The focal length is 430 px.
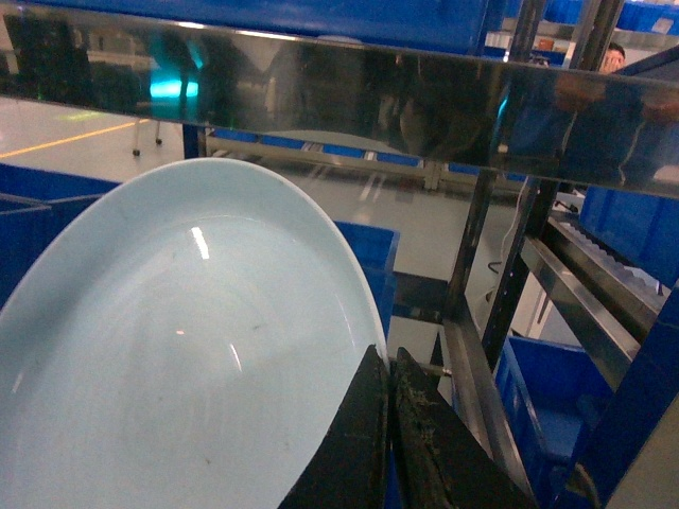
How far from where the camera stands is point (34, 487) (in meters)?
0.146

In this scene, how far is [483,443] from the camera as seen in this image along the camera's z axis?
0.589 m

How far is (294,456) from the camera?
0.391 feet

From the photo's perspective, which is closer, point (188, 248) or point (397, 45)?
point (188, 248)

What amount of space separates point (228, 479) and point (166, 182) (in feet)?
0.346

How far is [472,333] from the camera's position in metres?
0.848

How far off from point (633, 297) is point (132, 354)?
1.857 ft

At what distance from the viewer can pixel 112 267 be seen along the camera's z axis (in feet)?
0.569

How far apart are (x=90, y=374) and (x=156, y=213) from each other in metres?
0.066

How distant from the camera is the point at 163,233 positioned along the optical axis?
0.549 feet

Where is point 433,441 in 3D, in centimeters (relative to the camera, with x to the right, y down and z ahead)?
(1.4, 2.9, 7.0)

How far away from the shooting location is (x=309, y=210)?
13.0cm

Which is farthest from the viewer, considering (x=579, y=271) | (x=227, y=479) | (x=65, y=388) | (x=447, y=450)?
(x=579, y=271)

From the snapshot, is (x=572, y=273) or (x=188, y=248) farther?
(x=572, y=273)

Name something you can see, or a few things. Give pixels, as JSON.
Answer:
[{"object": "blue tray", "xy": [361, 248]}]

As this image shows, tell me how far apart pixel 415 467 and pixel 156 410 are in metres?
0.106

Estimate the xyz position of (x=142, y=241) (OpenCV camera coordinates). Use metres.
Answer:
(-0.081, -0.009, 0.171)

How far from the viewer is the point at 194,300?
15.3 cm
